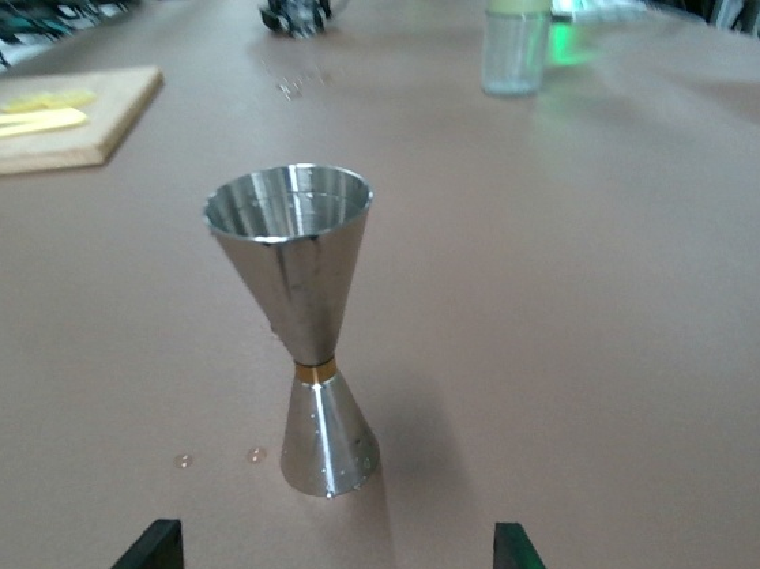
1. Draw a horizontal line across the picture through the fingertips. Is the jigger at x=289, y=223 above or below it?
Above.
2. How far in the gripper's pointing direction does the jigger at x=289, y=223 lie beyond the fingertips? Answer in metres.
0.012 m.
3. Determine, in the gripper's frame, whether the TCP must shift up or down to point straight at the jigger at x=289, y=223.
Up.
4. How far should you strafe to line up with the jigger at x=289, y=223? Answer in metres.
Left: 0.016 m.
